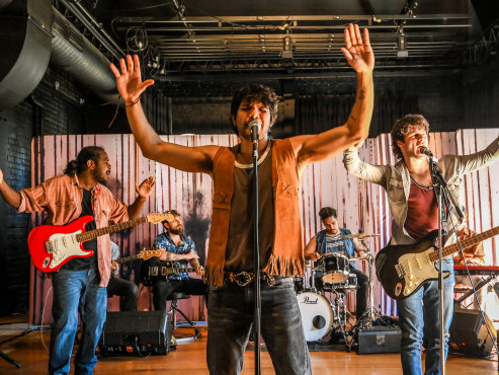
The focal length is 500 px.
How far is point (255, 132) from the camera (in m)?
2.102
